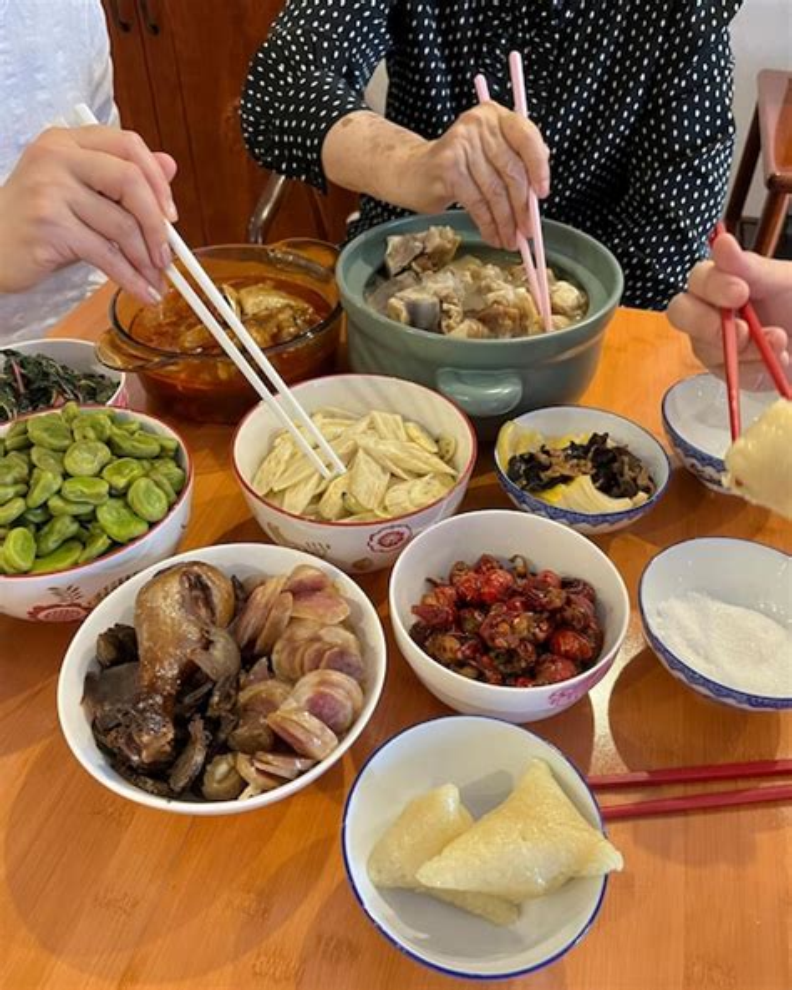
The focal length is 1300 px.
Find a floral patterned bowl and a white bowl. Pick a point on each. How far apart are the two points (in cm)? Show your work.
Floral patterned bowl: at (355, 535), depth ≈ 75.8 cm
White bowl: at (122, 613), depth ≈ 72.6 cm
Offset in the image plane ≈ 13.6 cm
Depth offset = 75.8 - 72.6 = 3.2 cm
Distance = √(offset in the image plane² + depth offset²) = √(13.6² + 3.2²) = 14.0 cm
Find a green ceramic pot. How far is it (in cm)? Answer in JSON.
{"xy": [483, 361], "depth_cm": 83.3}
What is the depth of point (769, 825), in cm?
68.8
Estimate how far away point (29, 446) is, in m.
0.786
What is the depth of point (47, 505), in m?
0.746
